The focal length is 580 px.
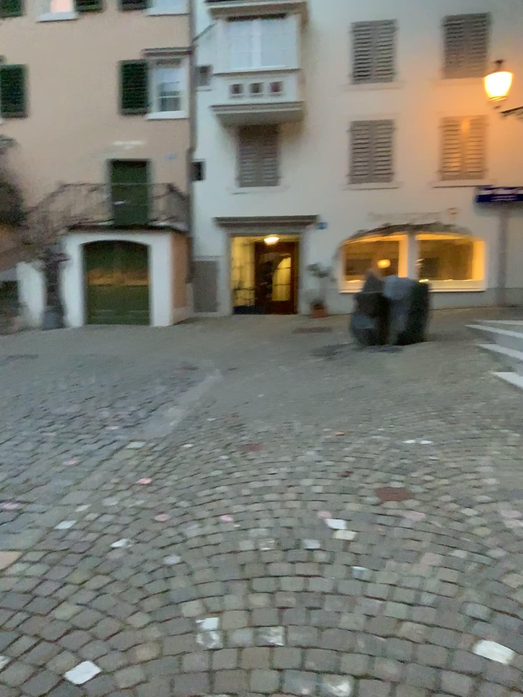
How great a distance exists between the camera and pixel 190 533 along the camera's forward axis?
9.07ft

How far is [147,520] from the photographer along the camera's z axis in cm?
293

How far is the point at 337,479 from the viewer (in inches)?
135

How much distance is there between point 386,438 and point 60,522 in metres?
2.30

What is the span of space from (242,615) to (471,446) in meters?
2.34

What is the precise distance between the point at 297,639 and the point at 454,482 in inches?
65.4

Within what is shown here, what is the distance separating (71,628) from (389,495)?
176cm

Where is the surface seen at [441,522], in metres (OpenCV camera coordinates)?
(0.88, 0.88, 2.80)

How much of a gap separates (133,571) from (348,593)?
35.2 inches

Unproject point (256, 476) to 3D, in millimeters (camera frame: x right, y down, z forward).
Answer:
(-26, 826, 3521)

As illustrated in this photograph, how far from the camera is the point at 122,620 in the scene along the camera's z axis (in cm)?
210

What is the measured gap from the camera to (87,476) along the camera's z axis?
3596 mm

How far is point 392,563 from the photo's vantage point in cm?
244

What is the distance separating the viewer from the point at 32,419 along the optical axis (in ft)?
16.1

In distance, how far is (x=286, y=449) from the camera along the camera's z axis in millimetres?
4031

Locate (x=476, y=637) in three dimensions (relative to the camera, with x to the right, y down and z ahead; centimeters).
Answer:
(73, 101, 196)

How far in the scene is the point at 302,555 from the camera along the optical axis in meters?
2.53
